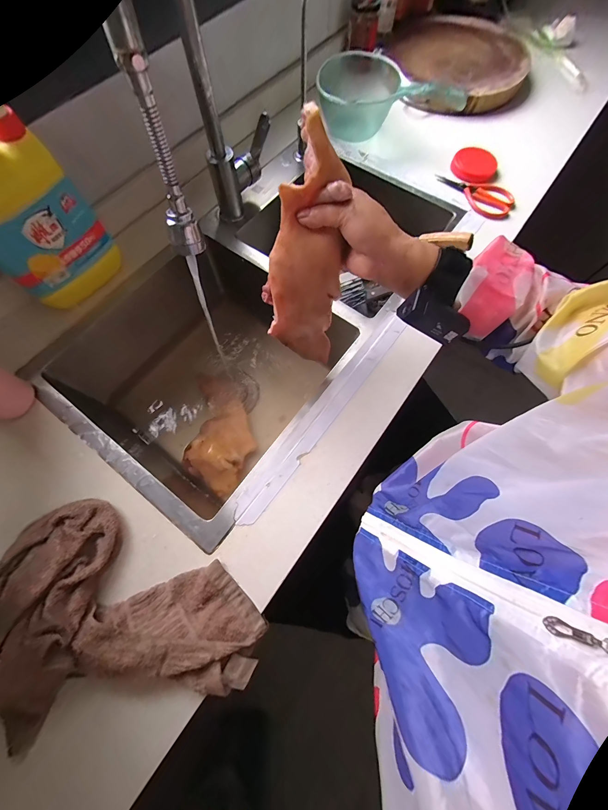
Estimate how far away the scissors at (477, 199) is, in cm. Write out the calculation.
Edge pixels: (437, 179), (515, 207)
True size across the line of sight ≈ 16.3 cm
Size in pixels = sqrt((515 - 437)^2 + (207 - 179)^2) = 83 px
Focal length ≈ 290 px
Depth = focal length * true size / size in pixels = 290 * 16.3 / 83 = 57.0 cm
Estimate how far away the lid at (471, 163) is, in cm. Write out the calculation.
Edge pixels: (450, 165), (497, 165)
True size across the line of sight ≈ 9.7 cm
Size in pixels = 497 - 450 = 47 px
Depth = focal length * true size / size in pixels = 290 * 9.7 / 47 = 59.9 cm
